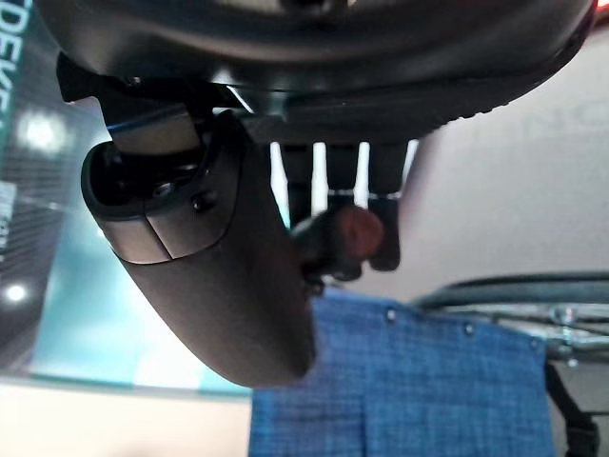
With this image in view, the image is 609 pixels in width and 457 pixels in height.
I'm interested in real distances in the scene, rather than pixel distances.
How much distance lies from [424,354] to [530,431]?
160 mm

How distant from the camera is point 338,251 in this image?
10.1 cm

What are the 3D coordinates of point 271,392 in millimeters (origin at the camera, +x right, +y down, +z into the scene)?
(-26, 129, 236)

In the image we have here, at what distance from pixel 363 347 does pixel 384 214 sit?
0.198 meters

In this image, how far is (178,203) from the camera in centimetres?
5.4

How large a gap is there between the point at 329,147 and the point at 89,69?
7.9cm

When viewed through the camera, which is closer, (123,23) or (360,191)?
(123,23)

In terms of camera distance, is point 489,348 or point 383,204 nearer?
point 383,204

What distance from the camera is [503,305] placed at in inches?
13.96

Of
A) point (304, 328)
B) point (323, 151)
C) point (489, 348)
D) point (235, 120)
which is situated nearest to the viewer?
point (235, 120)

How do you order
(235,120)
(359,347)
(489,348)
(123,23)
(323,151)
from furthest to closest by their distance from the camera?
(489,348) > (359,347) > (323,151) > (235,120) > (123,23)

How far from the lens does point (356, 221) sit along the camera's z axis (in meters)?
0.104

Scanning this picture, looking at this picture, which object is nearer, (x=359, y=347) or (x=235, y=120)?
(x=235, y=120)

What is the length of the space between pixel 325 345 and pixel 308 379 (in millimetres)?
33

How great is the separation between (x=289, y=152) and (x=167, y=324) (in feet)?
0.264

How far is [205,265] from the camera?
0.062 metres

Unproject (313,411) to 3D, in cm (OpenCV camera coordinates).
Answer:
(0.9, 14.9, 24.3)

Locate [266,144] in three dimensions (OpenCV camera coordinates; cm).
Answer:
(-1.1, -2.8, 8.5)

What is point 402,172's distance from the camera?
122 millimetres

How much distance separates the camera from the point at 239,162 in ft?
0.203

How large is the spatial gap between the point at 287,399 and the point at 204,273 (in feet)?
0.711

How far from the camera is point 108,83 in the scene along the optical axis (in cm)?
5.4

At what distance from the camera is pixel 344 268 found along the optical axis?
0.342 ft
